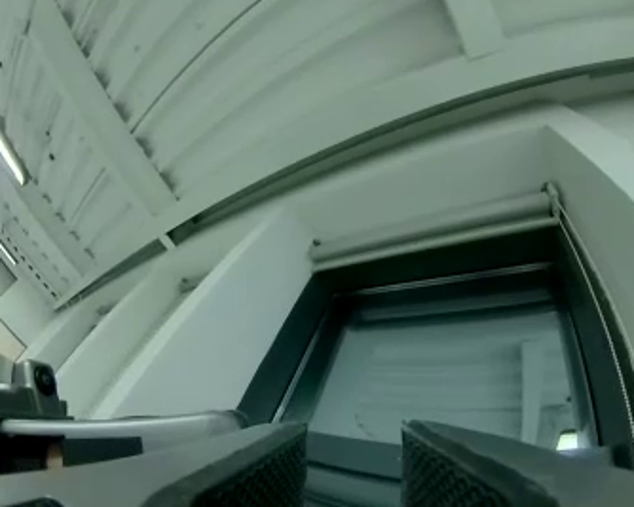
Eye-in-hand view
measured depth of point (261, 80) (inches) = 42
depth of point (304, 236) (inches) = 39
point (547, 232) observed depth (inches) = 24
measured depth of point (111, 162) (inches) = 56
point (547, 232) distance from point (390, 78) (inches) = 28
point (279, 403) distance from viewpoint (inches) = 29
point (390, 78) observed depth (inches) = 35
